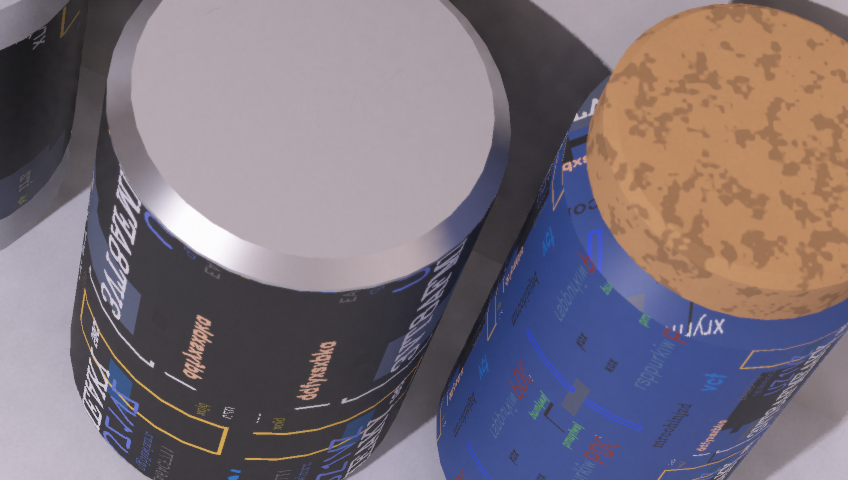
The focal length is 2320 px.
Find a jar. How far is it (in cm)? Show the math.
Location: (668, 263)
Edges: (533, 204), (831, 348)
Size in the image = √((831 − 533)² + (348 − 204)²) = 331 px
Physical size ≈ 6.0 cm
Depth = focal length × physical size / size in the image = 2320 × 6.0 / 331 = 42.1 cm
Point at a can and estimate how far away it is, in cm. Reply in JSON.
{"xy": [278, 227], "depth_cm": 40.2}
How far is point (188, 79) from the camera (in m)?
0.412
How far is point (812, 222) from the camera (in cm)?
39.0
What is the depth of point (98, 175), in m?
0.428
